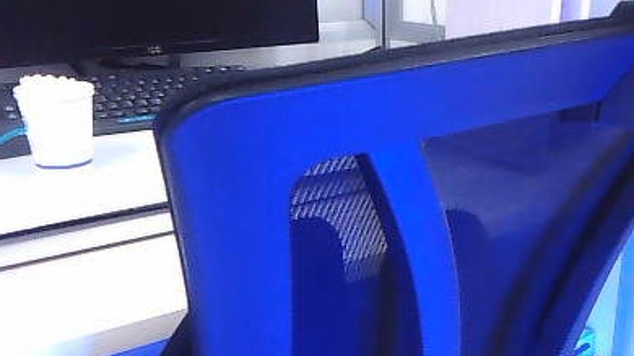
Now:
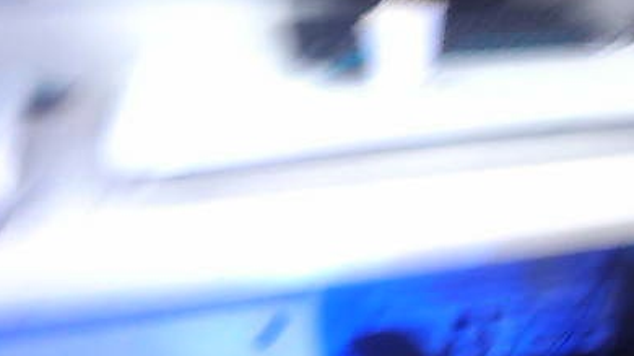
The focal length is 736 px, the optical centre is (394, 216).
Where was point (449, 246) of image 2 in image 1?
[124, 326]
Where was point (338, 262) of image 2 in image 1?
out of view
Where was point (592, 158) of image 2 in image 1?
hidden
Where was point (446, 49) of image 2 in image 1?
[115, 120]
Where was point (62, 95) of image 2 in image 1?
out of view
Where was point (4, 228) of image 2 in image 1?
out of view
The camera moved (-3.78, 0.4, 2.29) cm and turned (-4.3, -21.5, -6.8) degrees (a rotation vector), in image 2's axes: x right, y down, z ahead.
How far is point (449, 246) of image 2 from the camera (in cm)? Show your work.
In image 1: (124, 326)
Lens distortion: small
Without the rotation = (124, 326) rotated by (4.3, 21.5, 6.8) degrees = (405, 250)
Disparity in x = 405 - 449 = -44 px
Pixels from centre = 405 - 394 = 11 px
Depth = (focal length · move right - pixels from centre · move ahead) / disparity = (736 · (-3.78) - 11 · 2.29) / (-44) = (-2782.08 - 25.19) / (-44) = -2807.27 / (-44) = 63.8 cm
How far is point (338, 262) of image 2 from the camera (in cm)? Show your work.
In image 1: out of view, so can't triangulate
Estimated depth ≈ 63.3 cm
